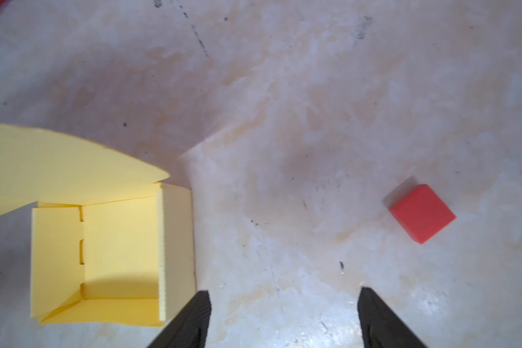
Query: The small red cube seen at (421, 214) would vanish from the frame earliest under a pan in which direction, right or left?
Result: Left.
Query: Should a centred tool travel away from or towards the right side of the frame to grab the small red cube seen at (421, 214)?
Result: Towards.
